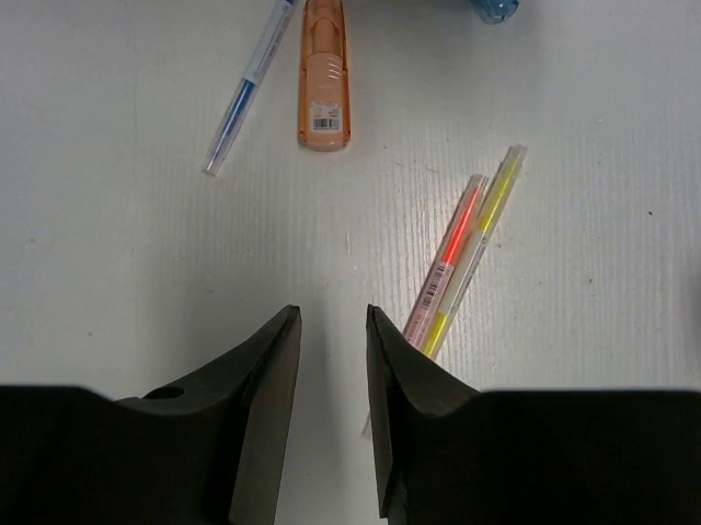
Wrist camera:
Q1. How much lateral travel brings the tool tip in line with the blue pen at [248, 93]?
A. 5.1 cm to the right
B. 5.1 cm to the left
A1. B

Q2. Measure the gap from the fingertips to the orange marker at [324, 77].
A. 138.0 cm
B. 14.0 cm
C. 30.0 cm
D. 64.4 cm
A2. B

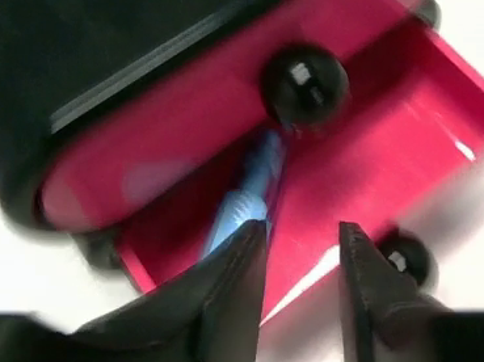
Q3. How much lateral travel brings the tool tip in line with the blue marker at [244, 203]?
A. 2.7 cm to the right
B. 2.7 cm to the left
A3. B

